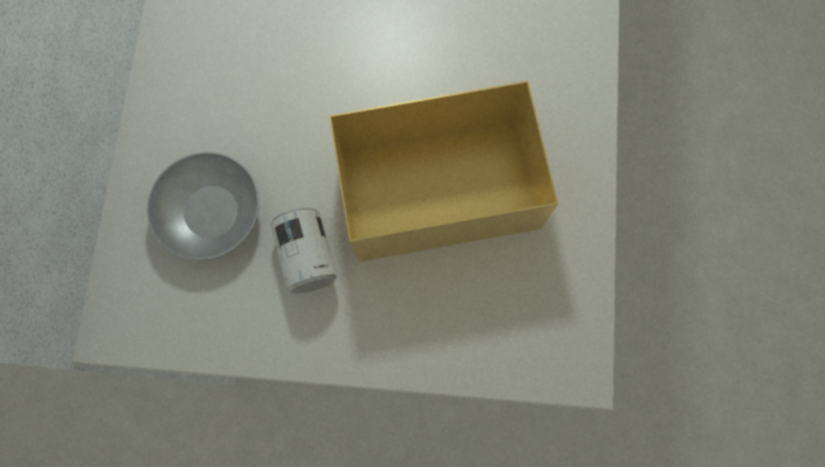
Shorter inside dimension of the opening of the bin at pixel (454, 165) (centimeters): 17.9 centimeters
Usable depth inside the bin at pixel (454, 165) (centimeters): 13.3 centimeters
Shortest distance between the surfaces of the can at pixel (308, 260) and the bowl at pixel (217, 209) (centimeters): 2.4 centimeters
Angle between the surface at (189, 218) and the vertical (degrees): 88 degrees
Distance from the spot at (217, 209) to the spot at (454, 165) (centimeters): 37.5 centimeters
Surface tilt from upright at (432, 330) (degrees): 90 degrees
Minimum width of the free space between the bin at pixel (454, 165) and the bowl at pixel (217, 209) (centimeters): 12.9 centimeters
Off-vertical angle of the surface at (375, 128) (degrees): 0 degrees
